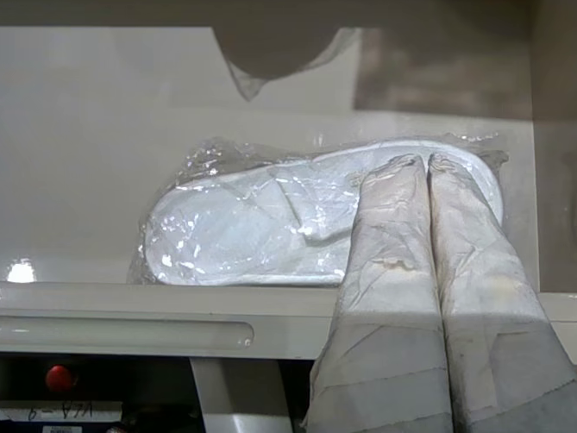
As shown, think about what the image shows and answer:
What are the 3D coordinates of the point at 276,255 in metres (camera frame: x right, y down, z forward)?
(-0.006, 0.027, 0.389)

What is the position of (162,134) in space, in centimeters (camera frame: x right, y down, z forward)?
(-9.7, -6.5, 46.5)

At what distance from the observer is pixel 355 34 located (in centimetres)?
45.3

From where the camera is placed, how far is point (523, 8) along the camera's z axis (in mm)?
426

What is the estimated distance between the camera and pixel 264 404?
0.536m

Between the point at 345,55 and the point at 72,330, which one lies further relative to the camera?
the point at 345,55

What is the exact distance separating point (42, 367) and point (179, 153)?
0.920 ft

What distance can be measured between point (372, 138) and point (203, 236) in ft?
0.485

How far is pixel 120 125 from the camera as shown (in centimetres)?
47.3

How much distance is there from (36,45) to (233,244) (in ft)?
0.842

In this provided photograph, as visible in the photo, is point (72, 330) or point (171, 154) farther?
point (171, 154)

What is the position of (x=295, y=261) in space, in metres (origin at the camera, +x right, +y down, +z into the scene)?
(0.007, 0.031, 0.386)

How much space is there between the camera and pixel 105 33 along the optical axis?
1.614 feet

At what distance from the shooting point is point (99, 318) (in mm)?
229

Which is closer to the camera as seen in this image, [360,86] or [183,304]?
[183,304]

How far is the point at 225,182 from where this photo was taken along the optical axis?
1.369 feet

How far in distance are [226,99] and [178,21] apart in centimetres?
8.4

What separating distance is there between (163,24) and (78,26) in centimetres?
7.2

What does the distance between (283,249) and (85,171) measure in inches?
7.27

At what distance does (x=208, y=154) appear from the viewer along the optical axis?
0.440 meters

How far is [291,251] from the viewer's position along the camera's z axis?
0.387 meters
